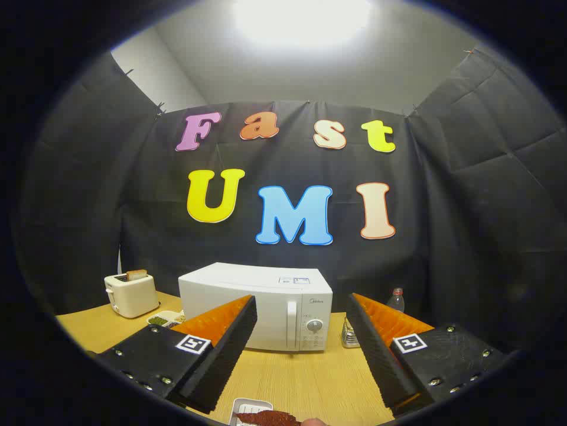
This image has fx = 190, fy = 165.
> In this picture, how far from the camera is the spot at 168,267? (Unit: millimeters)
Around 819 mm.
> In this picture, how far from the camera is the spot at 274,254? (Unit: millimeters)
Around 829 mm.
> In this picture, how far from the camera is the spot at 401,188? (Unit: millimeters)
Around 791 mm.
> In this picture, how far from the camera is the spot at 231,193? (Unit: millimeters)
Around 911 mm.
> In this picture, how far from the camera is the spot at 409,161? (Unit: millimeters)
Around 817 mm.
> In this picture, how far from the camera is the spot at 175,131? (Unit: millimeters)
Around 1005 mm.
